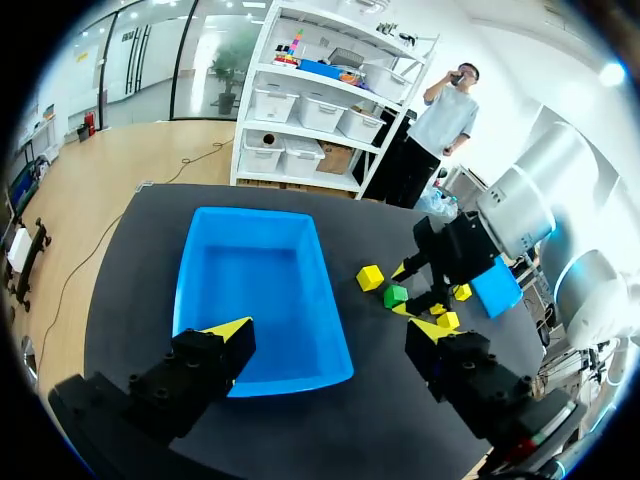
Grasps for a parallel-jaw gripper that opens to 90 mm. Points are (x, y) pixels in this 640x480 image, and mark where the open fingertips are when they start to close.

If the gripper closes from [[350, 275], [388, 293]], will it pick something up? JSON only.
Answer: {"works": false, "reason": "blocked"}

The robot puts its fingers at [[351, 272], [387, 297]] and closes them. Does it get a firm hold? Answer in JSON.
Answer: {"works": false, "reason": "blocked"}

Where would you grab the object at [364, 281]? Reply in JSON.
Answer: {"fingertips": [[359, 266], [377, 295]]}

